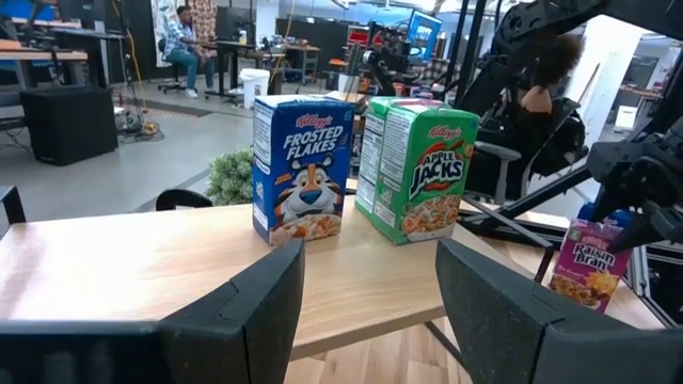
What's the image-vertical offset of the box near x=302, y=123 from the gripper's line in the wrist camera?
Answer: 1.7 centimeters up
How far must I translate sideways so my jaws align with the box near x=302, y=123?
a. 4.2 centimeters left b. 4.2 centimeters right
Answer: a
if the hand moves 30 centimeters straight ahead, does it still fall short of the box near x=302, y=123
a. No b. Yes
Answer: a
